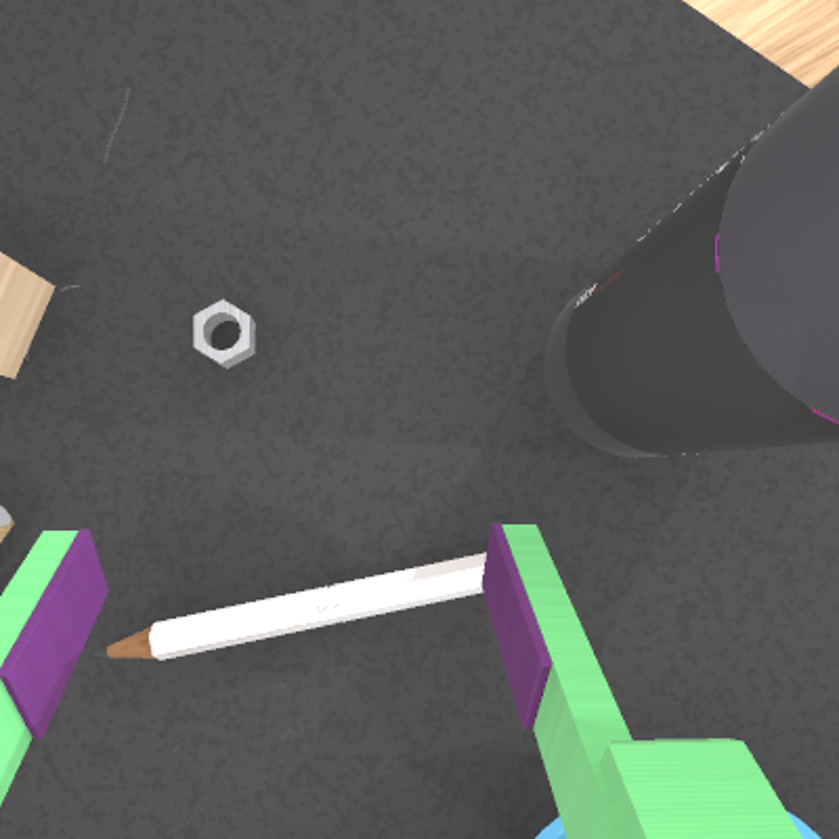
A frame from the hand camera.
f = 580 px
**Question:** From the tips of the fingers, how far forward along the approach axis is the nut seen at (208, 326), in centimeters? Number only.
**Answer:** 4.4

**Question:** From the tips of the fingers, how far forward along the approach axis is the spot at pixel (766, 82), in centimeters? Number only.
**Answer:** 7.5

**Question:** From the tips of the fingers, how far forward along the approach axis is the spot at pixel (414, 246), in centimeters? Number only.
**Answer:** 5.6

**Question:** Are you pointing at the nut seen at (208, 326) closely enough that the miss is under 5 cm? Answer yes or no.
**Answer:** Yes.

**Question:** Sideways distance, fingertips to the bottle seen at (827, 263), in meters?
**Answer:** 0.057 to the right

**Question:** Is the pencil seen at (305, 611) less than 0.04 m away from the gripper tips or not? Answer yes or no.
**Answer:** Yes.

